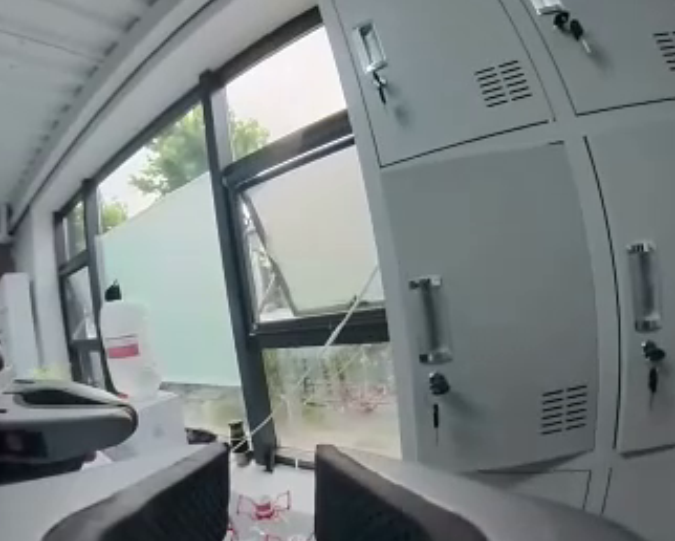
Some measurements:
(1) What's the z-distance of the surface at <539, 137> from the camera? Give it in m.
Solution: Maybe 0.404 metres.
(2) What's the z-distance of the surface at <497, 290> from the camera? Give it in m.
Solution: Maybe 0.402 metres.
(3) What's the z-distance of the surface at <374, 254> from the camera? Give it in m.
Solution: Maybe 1.355 metres.
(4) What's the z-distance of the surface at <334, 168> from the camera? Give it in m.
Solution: Maybe 1.413 metres.
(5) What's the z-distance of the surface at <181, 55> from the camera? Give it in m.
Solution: Maybe 1.405 metres.
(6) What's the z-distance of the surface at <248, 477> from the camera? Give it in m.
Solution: Maybe 1.365 metres.
